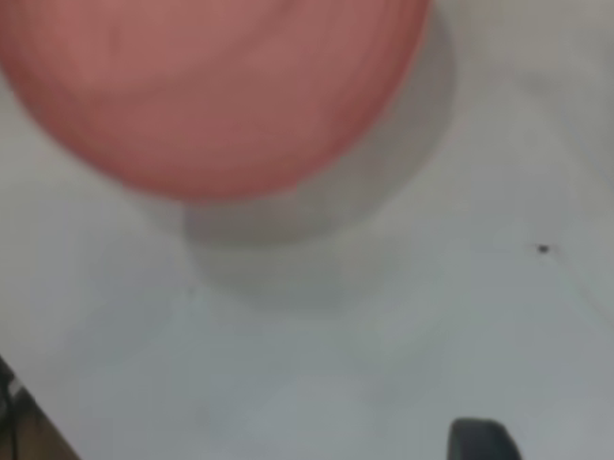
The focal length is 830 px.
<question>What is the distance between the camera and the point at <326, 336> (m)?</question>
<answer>0.417 meters</answer>
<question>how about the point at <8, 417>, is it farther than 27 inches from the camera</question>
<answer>yes</answer>
